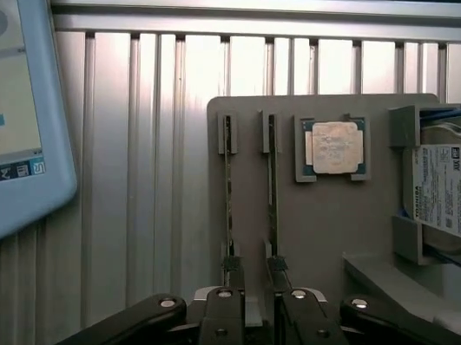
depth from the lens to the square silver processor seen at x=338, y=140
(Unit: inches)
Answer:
Approximately 11.2 inches
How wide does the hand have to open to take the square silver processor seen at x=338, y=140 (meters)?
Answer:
Approximately 0.048 meters
